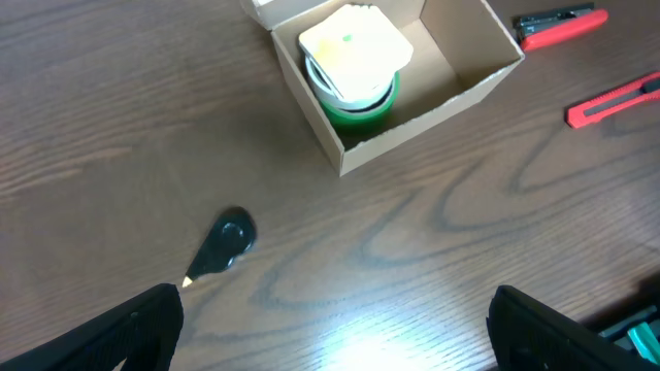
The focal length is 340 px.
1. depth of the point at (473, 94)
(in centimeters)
The point at (473, 94) sits about 32.4 cm away.
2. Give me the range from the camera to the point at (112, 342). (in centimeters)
The depth is 6.8 cm.
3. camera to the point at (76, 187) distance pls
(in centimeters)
Somewhere near 38.0 cm.
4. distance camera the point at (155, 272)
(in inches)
Its depth is about 14.2 in.
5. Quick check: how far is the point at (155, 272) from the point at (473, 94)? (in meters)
Somewhere around 0.379 m.
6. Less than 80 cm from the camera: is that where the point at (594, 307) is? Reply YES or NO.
YES
